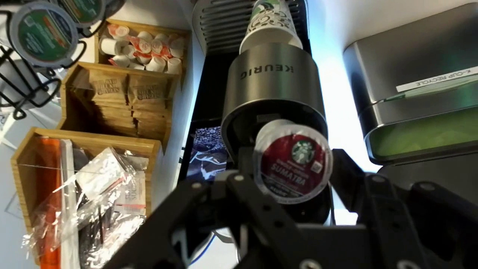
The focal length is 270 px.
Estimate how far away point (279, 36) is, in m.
0.35
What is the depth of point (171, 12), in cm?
49.4
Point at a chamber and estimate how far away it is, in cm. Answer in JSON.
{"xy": [242, 130], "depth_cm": 30.7}
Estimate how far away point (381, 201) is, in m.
0.10
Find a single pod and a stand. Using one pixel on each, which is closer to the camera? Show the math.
Single pod: at (293, 173), depth: about 15.4 cm
Stand: at (33, 93), depth: about 25.2 cm
Compare the depths: 15.4 < 25.2
Closer to the camera: single pod
